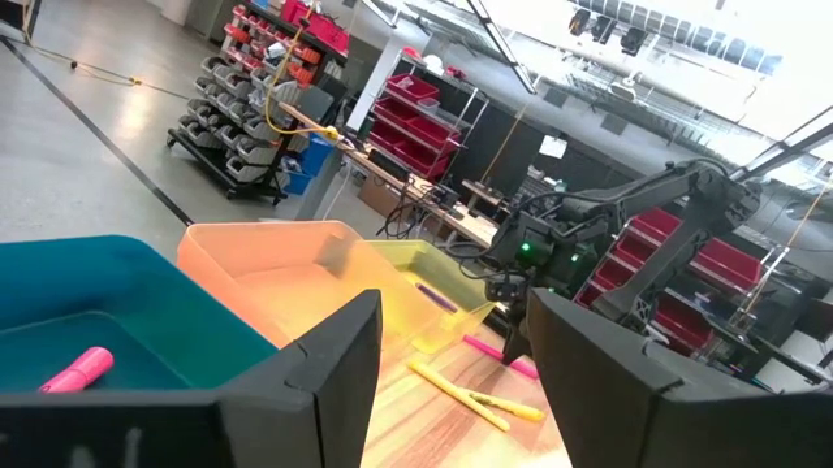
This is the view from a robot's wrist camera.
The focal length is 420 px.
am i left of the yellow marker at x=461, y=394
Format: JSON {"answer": true}
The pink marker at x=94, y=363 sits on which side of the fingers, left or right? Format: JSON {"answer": "left"}
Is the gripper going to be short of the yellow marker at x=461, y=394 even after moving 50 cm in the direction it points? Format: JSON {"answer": false}
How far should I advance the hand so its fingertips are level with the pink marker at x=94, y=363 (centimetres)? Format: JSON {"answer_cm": 12.5}
